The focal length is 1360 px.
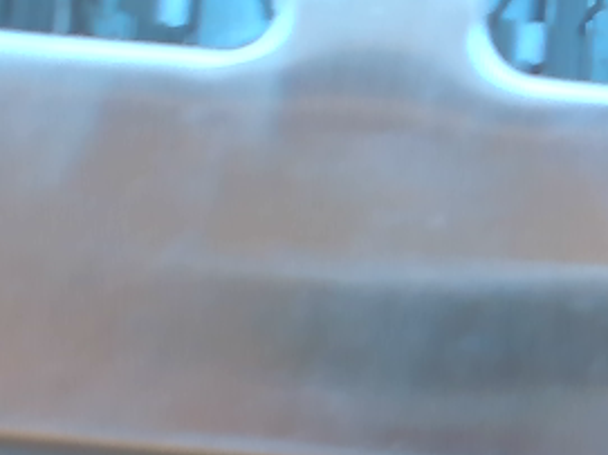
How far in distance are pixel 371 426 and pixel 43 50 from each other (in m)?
0.047

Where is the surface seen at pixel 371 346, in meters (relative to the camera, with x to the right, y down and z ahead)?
(0.006, 0.011, 0.126)

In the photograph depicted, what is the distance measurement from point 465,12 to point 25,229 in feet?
0.151

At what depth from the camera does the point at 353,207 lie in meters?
0.127

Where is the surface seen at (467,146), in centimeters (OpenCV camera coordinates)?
(1.5, -0.8, 12.7)

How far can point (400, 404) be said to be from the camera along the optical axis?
126 mm

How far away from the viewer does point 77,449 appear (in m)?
0.126

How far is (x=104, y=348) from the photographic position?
12.5 cm

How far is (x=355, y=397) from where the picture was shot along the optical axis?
126 mm

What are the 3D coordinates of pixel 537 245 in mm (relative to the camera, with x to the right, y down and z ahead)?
(22, 2, 127)

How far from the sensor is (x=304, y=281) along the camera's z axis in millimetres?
126

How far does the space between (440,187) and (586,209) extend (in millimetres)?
14

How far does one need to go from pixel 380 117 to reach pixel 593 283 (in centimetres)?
2.5

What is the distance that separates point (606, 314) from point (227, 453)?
37 millimetres

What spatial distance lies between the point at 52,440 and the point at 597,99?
6.0 centimetres

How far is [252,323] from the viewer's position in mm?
126

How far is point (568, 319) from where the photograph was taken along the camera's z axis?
0.414 ft

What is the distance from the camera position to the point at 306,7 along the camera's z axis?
0.129 m
